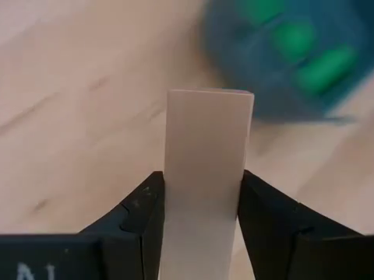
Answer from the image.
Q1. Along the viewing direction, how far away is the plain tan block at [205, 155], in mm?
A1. 94 mm

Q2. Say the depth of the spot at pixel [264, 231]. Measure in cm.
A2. 7.6 cm

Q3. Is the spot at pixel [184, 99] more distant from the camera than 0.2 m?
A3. no

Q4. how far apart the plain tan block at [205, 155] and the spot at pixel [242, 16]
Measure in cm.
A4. 12.3 cm

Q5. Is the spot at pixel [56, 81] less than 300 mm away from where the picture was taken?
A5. yes

